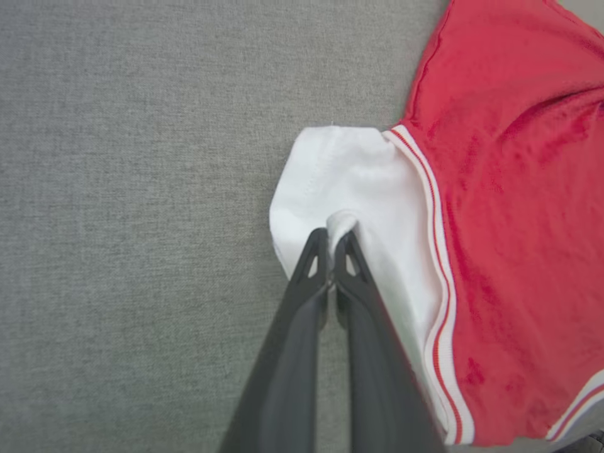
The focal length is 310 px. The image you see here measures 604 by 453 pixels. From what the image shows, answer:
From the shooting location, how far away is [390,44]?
202mm

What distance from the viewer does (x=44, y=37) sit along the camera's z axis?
15.1 cm

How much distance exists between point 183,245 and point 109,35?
0.395 feet

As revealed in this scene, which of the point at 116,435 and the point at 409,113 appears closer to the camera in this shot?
the point at 116,435

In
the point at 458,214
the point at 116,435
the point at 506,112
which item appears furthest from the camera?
the point at 506,112

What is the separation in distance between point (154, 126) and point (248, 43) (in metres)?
0.075

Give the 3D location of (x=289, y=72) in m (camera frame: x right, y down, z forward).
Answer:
(-0.007, -0.090, 0.176)

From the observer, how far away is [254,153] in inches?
6.24

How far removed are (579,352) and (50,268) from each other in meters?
0.278

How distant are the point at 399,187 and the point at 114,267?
13.9 cm

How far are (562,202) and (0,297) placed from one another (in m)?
0.311

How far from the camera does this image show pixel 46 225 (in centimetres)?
13.1

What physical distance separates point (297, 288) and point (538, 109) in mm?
242

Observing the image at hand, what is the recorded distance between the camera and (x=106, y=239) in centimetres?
13.5

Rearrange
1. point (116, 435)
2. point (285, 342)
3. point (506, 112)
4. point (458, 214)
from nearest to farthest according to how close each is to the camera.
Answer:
point (285, 342) → point (116, 435) → point (458, 214) → point (506, 112)

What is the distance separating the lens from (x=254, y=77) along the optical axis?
170 millimetres

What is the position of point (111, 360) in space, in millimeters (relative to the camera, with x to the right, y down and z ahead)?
(-77, 54, 127)

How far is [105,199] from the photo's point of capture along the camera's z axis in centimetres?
13.8

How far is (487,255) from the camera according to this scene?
0.557 feet

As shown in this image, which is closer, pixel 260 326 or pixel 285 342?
pixel 285 342

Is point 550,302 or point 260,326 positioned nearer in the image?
point 260,326

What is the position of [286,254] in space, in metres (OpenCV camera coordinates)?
(-0.007, 0.012, 0.136)

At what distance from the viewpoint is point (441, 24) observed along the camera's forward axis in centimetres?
21.4
